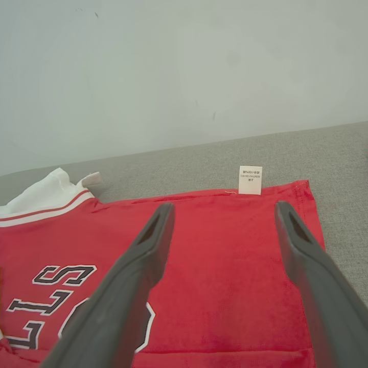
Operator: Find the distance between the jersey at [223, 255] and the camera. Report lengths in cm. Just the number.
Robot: 22.9
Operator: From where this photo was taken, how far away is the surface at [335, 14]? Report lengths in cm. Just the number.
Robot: 43.4
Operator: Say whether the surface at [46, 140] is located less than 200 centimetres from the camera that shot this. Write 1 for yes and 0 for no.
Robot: 1
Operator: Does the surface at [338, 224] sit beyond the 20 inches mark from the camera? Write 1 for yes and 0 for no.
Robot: 0
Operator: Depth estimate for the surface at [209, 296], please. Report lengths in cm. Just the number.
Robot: 20.1
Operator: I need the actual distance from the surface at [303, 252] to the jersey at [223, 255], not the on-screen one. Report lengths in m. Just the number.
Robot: 0.160
